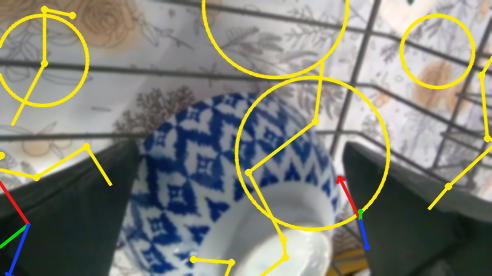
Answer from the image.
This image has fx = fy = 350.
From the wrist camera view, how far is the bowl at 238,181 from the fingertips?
2.0 cm
